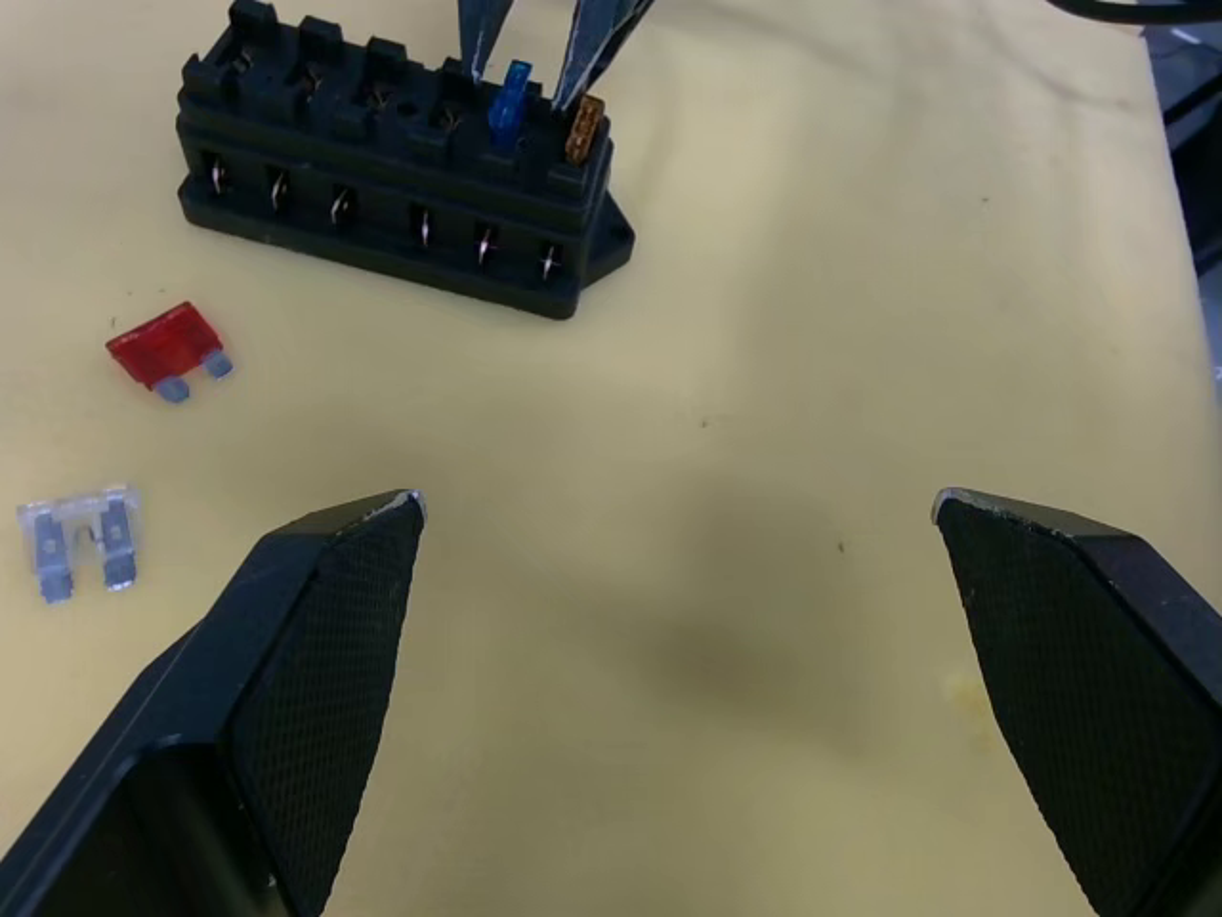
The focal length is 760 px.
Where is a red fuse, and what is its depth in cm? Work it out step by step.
Pixel: (167, 350)
Edge pixels: (152, 322), (190, 393)
Span in pixels = sqrt((190 - 152)**2 + (393 - 322)**2) = 81 px
Real span ~ 1.6 cm
Distance from the camera = focal length * real span / span in pixels = 760 * 1.6 / 81 = 15.0 cm
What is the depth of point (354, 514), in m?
0.086
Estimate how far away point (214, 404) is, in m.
0.163
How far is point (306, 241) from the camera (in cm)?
17.9
